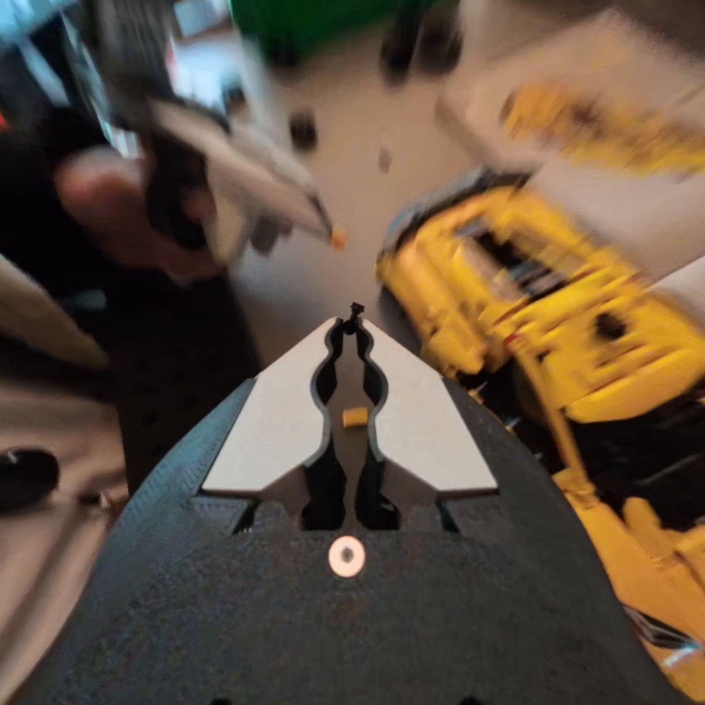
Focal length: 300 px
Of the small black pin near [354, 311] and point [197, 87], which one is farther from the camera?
Point [197, 87]
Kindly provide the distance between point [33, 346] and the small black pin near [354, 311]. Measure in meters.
0.21 m
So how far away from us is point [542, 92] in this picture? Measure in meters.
0.28 m
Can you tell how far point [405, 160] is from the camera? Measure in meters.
0.29 m
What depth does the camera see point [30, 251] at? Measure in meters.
0.20 m
